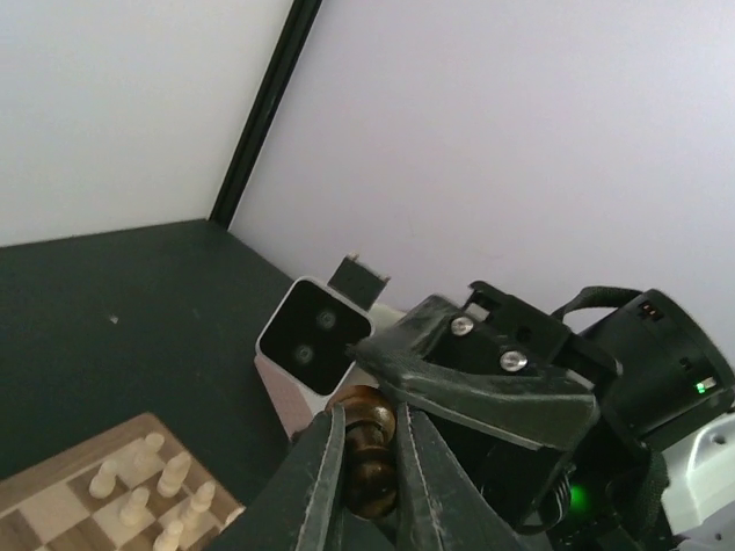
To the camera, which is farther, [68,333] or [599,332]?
[68,333]

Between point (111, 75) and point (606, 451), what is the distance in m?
0.62

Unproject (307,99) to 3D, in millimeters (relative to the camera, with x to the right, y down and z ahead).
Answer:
(-99, -291, 754)

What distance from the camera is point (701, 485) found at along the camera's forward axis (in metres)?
0.23

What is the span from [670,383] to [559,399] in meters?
0.11

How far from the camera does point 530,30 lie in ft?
1.98

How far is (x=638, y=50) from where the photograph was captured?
561 millimetres

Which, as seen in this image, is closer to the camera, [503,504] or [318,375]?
[503,504]

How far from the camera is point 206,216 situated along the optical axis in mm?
853

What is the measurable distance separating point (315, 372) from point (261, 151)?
27.04 inches

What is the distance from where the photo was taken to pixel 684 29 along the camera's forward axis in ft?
1.77

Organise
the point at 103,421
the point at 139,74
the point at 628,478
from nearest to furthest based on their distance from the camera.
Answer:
the point at 628,478, the point at 103,421, the point at 139,74

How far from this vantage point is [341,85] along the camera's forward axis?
726 millimetres

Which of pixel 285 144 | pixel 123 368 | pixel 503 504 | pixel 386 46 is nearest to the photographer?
pixel 503 504

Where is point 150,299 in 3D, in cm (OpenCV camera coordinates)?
(-26.6, 3.0, 55.6)

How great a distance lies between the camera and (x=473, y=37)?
634 millimetres

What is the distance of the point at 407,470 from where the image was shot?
0.07m

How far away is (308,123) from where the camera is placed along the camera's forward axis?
76.3 cm

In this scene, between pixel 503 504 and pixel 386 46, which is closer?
pixel 503 504

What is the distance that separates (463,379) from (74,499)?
1.064 ft

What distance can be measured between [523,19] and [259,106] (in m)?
0.43

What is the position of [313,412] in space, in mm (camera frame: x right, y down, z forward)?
(-54, 136, 453)

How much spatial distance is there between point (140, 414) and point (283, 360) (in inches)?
11.45
